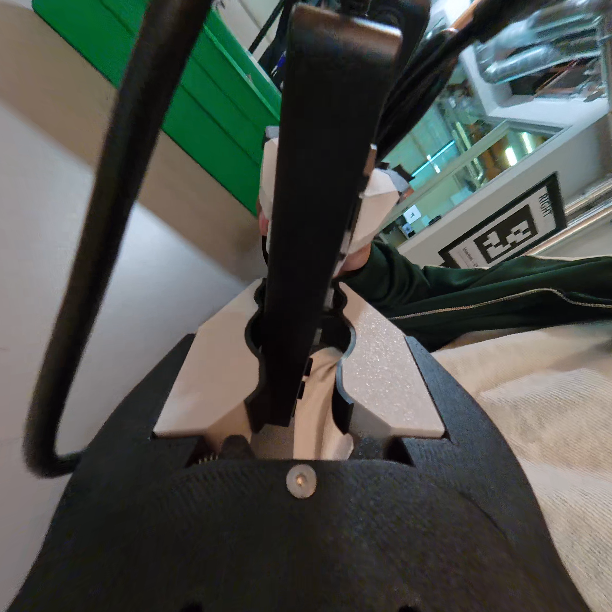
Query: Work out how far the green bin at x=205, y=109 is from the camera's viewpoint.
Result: Around 263 mm.
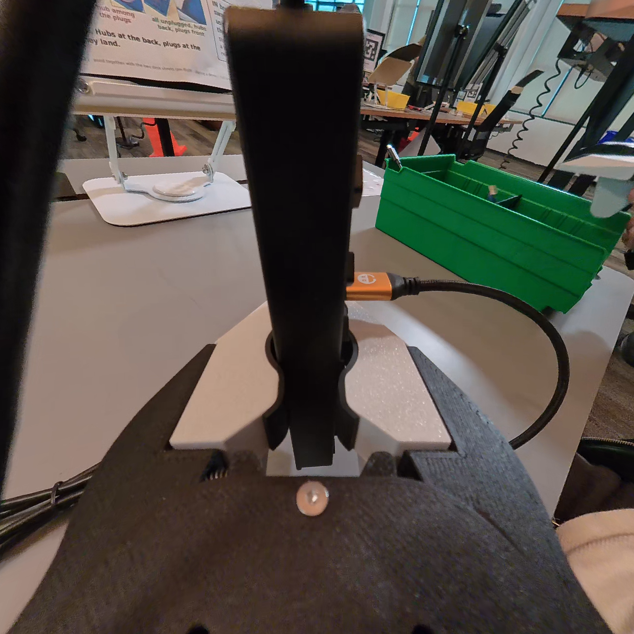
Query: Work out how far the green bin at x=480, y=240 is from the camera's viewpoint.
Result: Around 335 mm.
